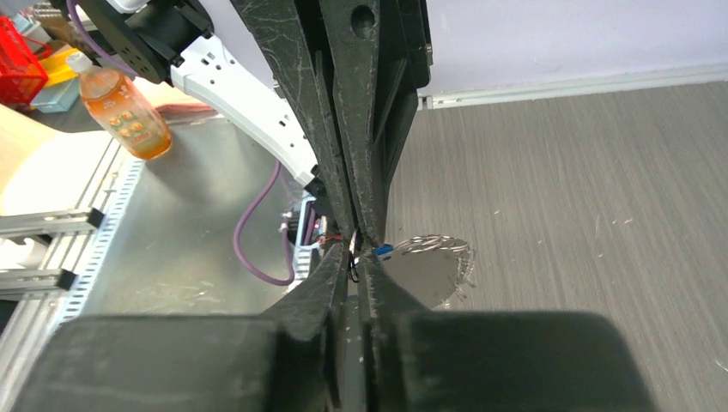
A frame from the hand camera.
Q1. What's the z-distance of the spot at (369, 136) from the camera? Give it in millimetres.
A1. 131

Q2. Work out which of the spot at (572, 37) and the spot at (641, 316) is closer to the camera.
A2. spot at (641, 316)

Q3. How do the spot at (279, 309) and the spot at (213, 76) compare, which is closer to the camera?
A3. spot at (279, 309)

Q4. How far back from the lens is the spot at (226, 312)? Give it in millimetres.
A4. 525

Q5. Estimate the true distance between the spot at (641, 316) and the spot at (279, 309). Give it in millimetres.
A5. 497

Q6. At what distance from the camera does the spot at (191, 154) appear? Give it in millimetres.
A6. 710

